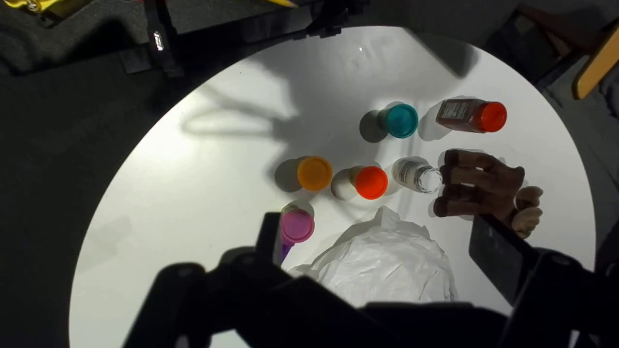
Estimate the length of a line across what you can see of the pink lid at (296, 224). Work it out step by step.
Real size: about 4.9 cm
Endpoints: (295, 210), (299, 242)
Size in pixels = sqrt((299 - 295)^2 + (242 - 210)^2) = 32 px
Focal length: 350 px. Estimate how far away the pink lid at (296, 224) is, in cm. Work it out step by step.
Depth = focal length * real size / size in pixels = 350 * 4.9 / 32 = 53.6 cm
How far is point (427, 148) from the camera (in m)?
0.605
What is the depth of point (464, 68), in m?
0.590
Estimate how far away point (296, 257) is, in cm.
58.9
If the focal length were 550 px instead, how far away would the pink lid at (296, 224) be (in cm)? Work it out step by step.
Depth = focal length * real size / size in pixels = 550 * 4.9 / 32 = 84.2 cm
